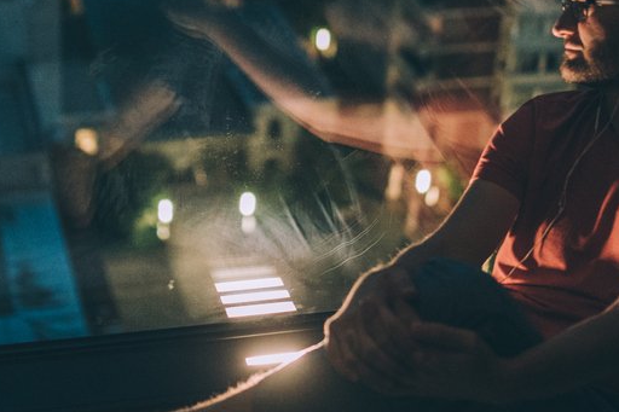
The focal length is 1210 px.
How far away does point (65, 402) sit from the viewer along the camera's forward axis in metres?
2.23

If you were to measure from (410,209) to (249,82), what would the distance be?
54 centimetres

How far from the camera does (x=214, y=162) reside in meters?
2.69

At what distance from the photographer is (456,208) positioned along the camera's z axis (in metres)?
1.91

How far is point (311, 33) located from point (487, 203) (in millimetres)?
958

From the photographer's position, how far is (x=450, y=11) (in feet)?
9.78

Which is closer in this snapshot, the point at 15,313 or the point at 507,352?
the point at 507,352

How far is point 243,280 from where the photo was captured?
8.95 feet

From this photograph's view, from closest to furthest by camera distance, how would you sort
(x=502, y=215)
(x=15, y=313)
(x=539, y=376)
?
(x=539, y=376) → (x=502, y=215) → (x=15, y=313)

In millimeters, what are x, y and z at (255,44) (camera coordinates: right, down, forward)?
(-121, -365, 2713)

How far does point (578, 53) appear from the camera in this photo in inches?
72.5

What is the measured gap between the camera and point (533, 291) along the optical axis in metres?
1.87

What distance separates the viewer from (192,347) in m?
2.42

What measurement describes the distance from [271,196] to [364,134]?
28cm

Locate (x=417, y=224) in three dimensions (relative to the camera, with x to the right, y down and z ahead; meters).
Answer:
(0.26, 0.04, 2.96)

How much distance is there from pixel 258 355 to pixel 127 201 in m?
0.57

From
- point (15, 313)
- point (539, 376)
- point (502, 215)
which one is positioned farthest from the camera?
point (15, 313)

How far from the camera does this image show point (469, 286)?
1570 millimetres

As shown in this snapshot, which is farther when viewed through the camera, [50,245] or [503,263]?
[50,245]

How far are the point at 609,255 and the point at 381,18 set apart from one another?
4.02 ft

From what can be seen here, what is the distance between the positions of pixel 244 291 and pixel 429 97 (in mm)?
728

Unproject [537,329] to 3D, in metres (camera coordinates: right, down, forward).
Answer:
(0.31, 0.17, 1.71)

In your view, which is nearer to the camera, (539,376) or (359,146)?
(539,376)
